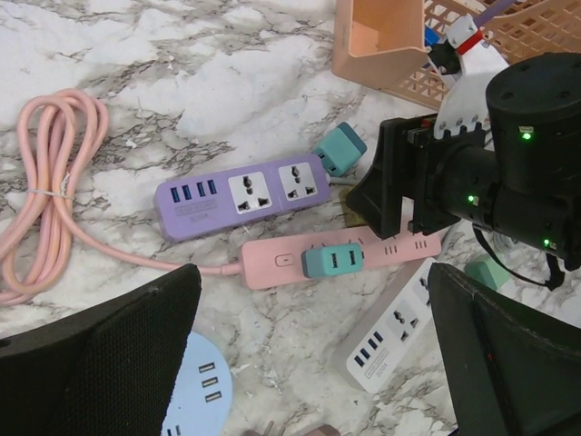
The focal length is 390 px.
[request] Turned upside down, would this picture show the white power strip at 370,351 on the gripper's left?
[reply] yes
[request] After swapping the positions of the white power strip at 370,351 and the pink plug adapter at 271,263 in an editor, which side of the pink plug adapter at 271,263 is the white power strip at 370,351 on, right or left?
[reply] left
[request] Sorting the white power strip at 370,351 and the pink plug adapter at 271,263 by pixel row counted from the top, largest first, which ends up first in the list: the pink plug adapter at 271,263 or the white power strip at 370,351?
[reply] the white power strip
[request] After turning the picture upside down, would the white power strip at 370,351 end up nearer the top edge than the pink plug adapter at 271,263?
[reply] yes
